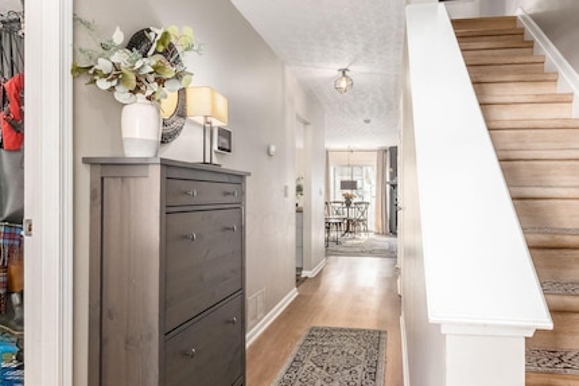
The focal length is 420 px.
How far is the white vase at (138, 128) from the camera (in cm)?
158.4
